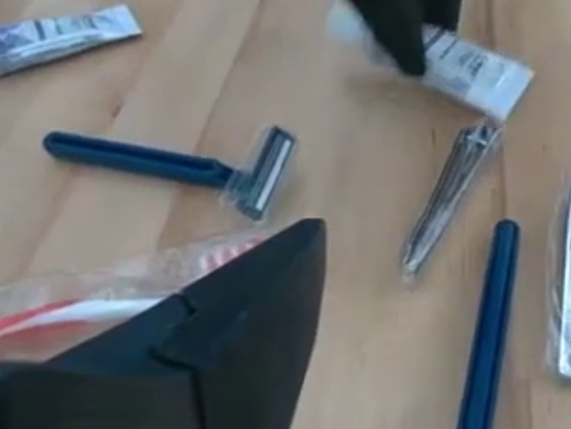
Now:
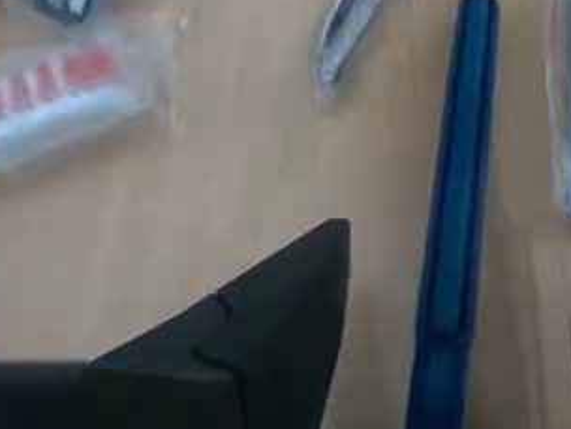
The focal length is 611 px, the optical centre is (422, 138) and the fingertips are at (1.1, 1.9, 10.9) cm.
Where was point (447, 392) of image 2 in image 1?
out of view
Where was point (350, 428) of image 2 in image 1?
out of view
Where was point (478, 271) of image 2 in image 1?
[497, 393]
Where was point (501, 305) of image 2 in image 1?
out of view
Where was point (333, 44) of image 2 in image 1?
[416, 248]
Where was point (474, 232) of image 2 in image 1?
[497, 362]
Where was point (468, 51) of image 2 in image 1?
[499, 258]
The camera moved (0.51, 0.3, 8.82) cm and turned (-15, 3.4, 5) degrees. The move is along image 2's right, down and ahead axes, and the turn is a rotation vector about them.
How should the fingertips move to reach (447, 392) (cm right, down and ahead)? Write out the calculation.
Same point in image 1: out of view, so can't triangulate
Depth by eye ≈ 10.3 cm
Right of the camera = (x − centre x) × depth / focal length = (447 − 422) × 10.3 / 611 = 0.4 cm
Down from the camera = (y − centre y) × depth / focal length = (392 − 138) × 10.3 / 611 = 4.3 cm
From the fingertips = (right, down, depth) − fingertips = (0.4, 4.3, 10.3) − (1.1, 1.9, 10.9) = (-0.7, 2.4, -0.6) cm
Between the fingers? no
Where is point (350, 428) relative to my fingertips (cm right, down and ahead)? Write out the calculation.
Same point in image 1: out of view, so can't triangulate
Depth by eye ≈ 10.8 cm
Right of the camera = (x − centre x) × depth / focal length = (350 − 422) × 10.8 / 611 = -1.3 cm
Down from the camera = (y − centre y) × depth / focal length = (428 − 138) × 10.8 / 611 = 5.1 cm
From the fingertips = (right, down, depth) − fingertips = (-1.3, 5.1, 10.8) − (1.1, 1.9, 10.9) = (-2.4, 3.2, -0.1) cm
Between the fingers? no
